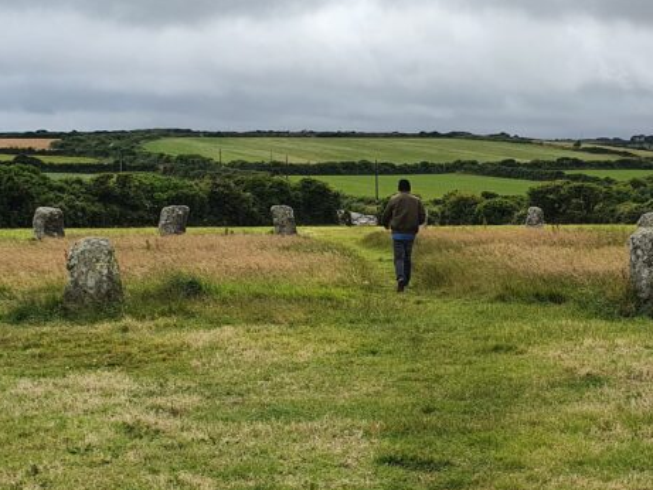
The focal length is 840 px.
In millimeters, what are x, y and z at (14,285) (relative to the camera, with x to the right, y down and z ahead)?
(-6411, 809, 18942)

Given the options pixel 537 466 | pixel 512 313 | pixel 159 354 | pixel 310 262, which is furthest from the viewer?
pixel 310 262

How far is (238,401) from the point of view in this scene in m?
10.2

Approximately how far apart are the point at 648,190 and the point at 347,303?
61862 mm

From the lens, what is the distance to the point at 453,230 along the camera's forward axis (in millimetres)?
36784

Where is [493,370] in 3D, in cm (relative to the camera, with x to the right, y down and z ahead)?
(223, 166, 1111)

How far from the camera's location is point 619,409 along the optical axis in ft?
28.8

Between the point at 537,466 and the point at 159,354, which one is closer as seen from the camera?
the point at 537,466

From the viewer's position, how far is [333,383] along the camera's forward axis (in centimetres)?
1096

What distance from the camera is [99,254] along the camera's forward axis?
1724 centimetres

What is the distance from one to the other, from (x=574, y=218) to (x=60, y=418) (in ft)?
194

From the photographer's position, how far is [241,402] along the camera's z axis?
400 inches

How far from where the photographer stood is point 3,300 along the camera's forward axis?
712 inches

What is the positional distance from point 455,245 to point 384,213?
26.9 feet

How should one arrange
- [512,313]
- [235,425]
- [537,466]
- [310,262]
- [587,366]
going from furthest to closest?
[310,262] > [512,313] > [587,366] > [235,425] > [537,466]

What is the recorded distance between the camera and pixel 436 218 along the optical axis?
64000 millimetres

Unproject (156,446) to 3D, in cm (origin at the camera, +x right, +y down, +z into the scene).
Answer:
(-156, 190, 845)

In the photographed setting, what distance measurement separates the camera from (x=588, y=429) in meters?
8.15

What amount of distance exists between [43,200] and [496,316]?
5745 cm

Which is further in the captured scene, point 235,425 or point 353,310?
point 353,310

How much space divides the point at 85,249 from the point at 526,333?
8.72m

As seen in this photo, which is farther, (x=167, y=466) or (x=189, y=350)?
(x=189, y=350)

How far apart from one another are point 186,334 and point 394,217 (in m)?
5.90
